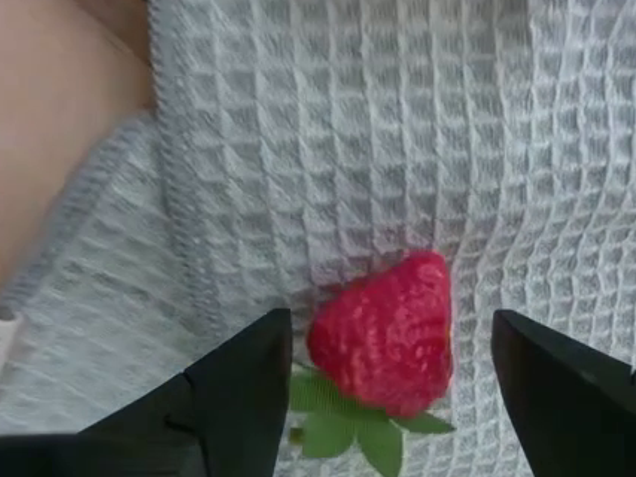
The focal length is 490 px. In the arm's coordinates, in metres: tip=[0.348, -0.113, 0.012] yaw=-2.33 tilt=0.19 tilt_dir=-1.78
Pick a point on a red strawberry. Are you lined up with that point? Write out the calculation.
Red strawberry: pixel (380, 333)
Spot straight below the gripper: (399, 321)
Error right in the image ≈ -0.004 m
Error up in the image ≈ -0.003 m
Image right, in the arm's axes = (cos(yaw), sin(yaw)) = (cos(-2.33), sin(-2.33)) = (-0.688, -0.725)
Image up, in the arm's axes = (-sin(yaw), cos(yaw)) = (0.725, -0.688)
Move = error right × image right + error up × image up = -0.004 × (-0.688, -0.725) + (-0.003) × (0.725, -0.688) = (0.001, 0.005) m
Goal = tip + move = (0.348, -0.113) + (0.001, 0.005) = (0.349, -0.108) m
Distance to move = √(0.001² + 0.005²) = 0.005 m
Lined up (within 0.02 m)? 0.005 < 0.02, so yes
